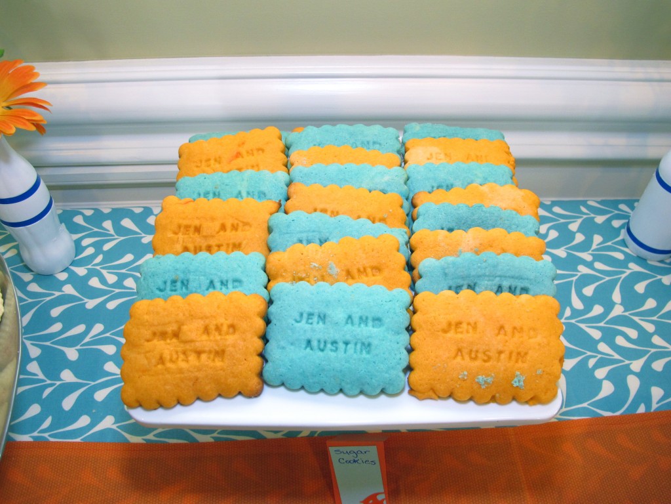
Query: What is the real-world size of the orange cookie at (485, 346) at its longest?
[1] 7.7 centimeters
[2] 12.9 centimeters
Result: [1] 7.7 centimeters
Query: Could you estimate how far the white rectangular serving platter is from the camera?
[1] 20.6 centimeters
[2] 71.6 centimeters
[3] 38.4 centimeters
[4] 11.0 centimeters
Result: [3] 38.4 centimeters
Query: At what distance from the camera does the orange cookie at (485, 346) appear?
[1] 39.4 centimeters
[2] 21.8 centimeters
Result: [1] 39.4 centimeters
Query: How much distance lies between the orange cookie at (485, 346) and the white rectangular serving platter at (343, 413), point to point?
[1] 7.9 centimeters
[2] 4.8 centimeters
Result: [1] 7.9 centimeters
